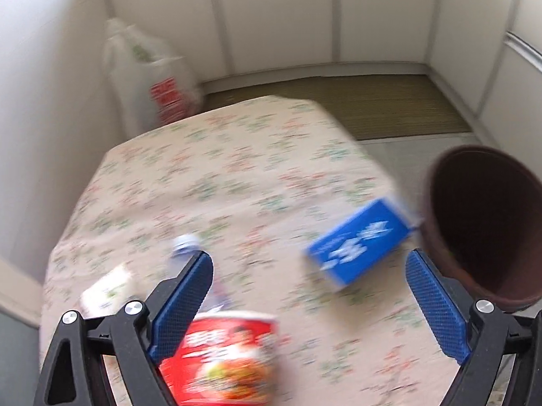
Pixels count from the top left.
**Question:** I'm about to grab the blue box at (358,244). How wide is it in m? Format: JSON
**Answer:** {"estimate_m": 0.056}

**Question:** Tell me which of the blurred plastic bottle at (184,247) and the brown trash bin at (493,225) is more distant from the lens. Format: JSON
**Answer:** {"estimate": "brown trash bin"}

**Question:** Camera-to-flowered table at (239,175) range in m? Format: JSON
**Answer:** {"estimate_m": 0.375}

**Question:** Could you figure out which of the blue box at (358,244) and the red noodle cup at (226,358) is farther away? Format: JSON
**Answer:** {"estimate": "blue box"}

